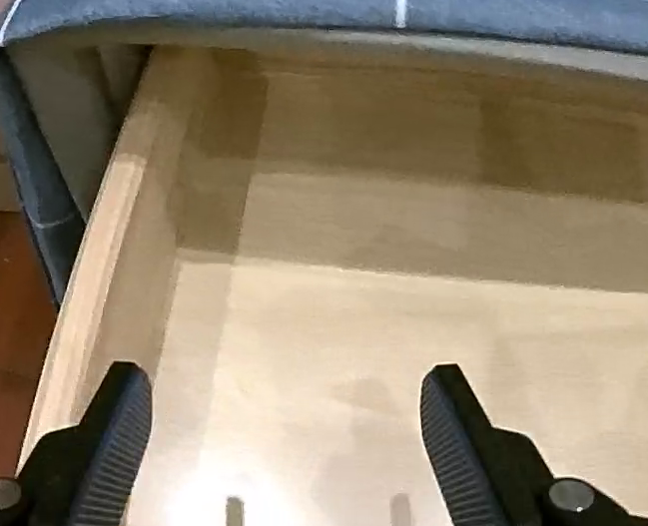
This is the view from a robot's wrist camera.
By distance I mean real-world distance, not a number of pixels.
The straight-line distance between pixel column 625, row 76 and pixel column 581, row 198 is 15.1cm.
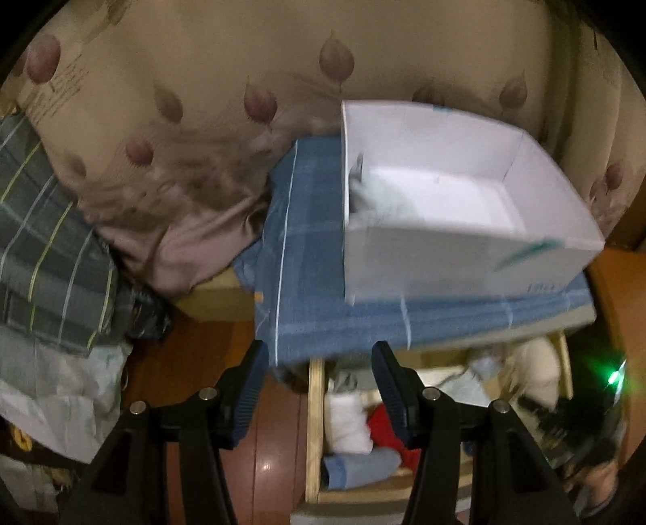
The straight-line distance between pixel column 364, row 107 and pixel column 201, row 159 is 31.6cm.
